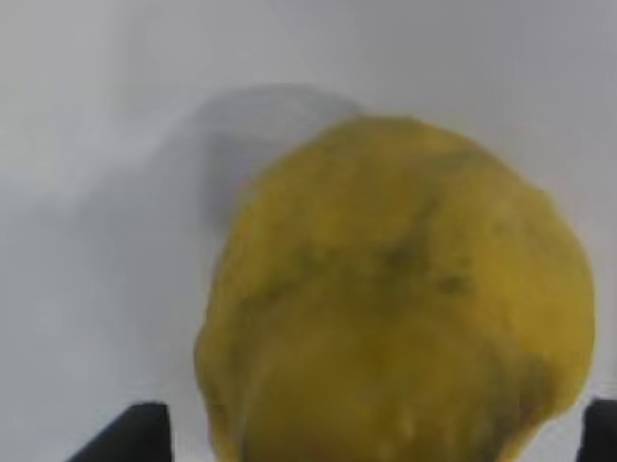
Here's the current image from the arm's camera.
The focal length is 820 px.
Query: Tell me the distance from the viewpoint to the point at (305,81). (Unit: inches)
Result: 7.0 inches.
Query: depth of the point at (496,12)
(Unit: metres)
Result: 0.179 metres.
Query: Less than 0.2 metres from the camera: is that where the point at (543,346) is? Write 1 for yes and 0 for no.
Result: 1
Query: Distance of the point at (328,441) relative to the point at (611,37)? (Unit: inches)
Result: 4.9 inches.
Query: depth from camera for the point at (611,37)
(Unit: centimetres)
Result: 18.0 centimetres.
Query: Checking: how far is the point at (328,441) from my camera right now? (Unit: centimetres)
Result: 9.6 centimetres.
